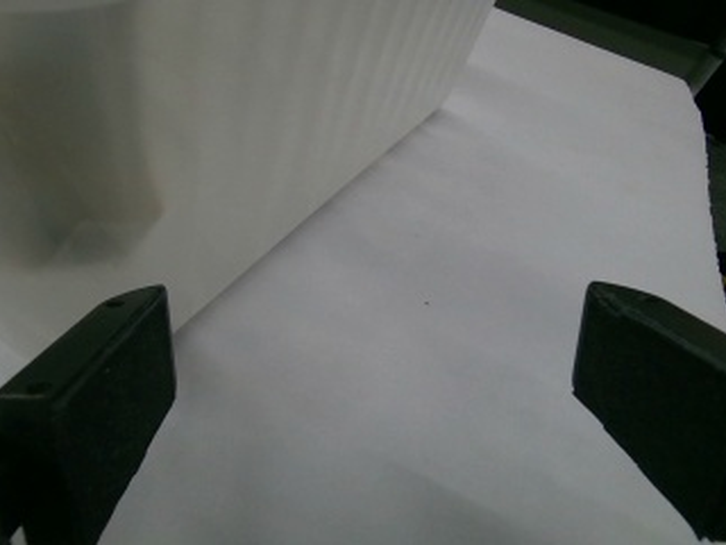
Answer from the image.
Depth reading at the spot at (321, 257)?

166 mm

Pick the nearer of the white tabletop @ (488, 298) and the tub @ (196, 126).

the tub

Depth reading at the spot at (14, 187)?

73 mm

I need to know which is nearer the camera, the spot at (318, 132) or the spot at (684, 369).

the spot at (684, 369)

The spot at (493, 389) closer than the spot at (561, 76)?

yes

is the camera less than 50 mm away from the spot at (96, 289)

no

